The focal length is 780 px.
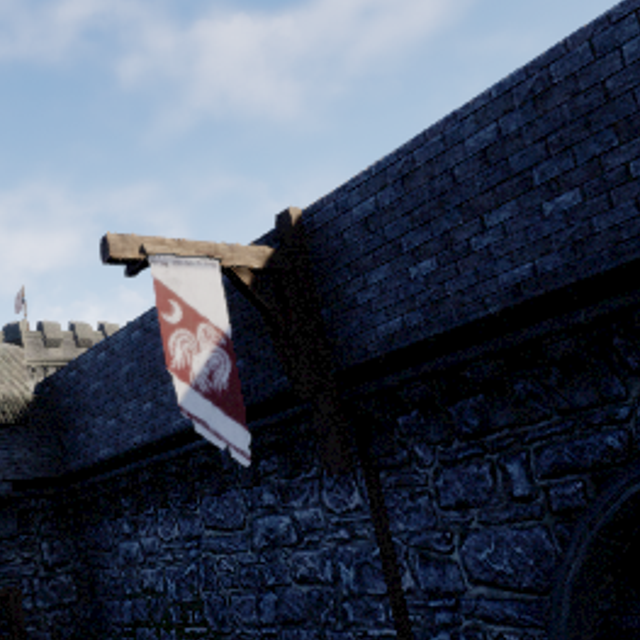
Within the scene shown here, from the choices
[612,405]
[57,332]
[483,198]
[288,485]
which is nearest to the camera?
[612,405]

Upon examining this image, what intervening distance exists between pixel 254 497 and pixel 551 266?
6572 millimetres

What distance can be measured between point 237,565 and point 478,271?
7053 mm

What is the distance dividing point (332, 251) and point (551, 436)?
395cm

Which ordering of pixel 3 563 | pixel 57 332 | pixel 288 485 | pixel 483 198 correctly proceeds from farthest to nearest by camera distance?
pixel 57 332 → pixel 3 563 → pixel 288 485 → pixel 483 198

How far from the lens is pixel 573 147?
9231 millimetres

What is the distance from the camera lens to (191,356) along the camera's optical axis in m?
9.67

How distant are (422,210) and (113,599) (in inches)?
459

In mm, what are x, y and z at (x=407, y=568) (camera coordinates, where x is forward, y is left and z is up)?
(11091, -1156, -3517)

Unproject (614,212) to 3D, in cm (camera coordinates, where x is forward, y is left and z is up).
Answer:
(888, -287, 102)

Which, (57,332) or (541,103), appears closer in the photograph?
(541,103)

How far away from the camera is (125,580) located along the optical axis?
16.5m

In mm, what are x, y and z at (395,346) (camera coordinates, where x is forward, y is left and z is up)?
(10707, -900, -403)

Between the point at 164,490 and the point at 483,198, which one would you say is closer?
the point at 483,198

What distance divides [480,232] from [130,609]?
11.5 m

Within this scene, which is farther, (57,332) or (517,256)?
(57,332)

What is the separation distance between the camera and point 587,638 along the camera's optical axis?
9229 millimetres

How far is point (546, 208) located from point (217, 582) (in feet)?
28.9

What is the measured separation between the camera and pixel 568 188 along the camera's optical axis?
30.3 ft

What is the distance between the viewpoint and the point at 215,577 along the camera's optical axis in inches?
557

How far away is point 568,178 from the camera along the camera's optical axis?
925 centimetres

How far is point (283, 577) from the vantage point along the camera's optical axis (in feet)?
42.1

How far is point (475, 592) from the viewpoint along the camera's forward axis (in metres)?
10.3
